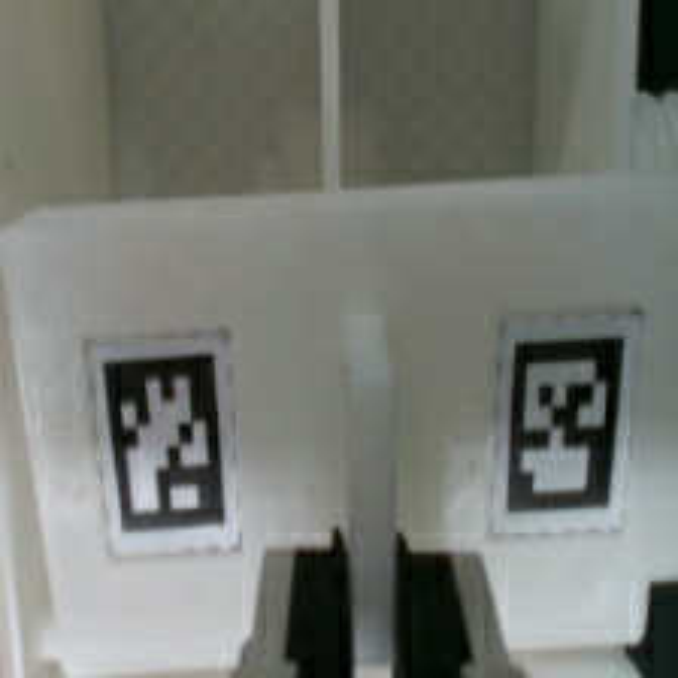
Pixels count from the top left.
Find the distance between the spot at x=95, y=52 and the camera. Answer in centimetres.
14 centimetres.
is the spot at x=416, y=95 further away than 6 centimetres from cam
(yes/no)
Yes.
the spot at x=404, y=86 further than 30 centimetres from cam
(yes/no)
No.
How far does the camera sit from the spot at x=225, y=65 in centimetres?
14 centimetres.
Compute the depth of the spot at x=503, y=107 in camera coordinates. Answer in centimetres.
14 centimetres.
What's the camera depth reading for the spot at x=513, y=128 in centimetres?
14 centimetres.
